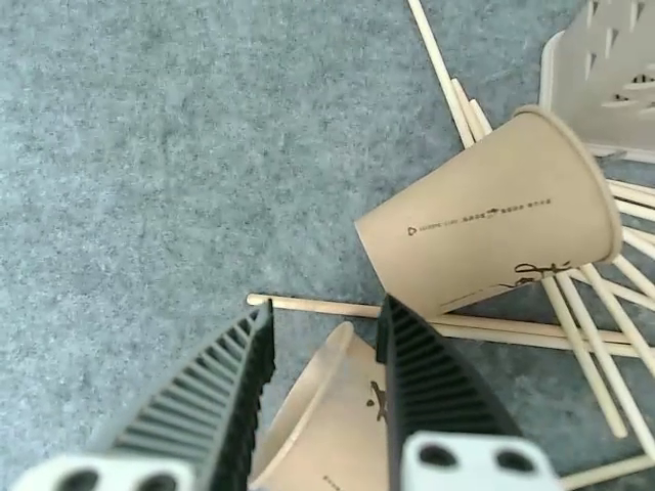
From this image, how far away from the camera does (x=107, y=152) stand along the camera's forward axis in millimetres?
247

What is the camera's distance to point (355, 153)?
23.7cm

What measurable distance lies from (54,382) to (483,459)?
224mm

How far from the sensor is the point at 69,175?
0.25 meters

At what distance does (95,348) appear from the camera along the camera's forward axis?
0.751 feet

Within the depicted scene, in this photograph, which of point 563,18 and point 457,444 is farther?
point 563,18

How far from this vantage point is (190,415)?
0.288 feet

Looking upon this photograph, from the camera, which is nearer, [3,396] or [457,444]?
[457,444]

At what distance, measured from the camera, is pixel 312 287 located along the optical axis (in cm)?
22.7

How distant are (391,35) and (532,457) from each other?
0.740 ft

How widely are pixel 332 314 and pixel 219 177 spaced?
91mm

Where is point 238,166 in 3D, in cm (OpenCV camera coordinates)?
(-4.6, -4.2, 23.9)

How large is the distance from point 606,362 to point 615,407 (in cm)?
2.1

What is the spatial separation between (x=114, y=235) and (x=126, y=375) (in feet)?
0.23

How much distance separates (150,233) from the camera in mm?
236

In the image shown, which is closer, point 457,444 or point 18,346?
point 457,444

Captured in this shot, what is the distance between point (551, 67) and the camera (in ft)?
0.79

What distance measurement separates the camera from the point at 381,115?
9.42 inches

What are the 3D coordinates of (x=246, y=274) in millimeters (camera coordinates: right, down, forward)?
(-40, 13, 230)

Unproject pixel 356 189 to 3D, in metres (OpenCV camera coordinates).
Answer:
(0.015, -0.030, 0.234)

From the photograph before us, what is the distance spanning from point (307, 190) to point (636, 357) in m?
0.17
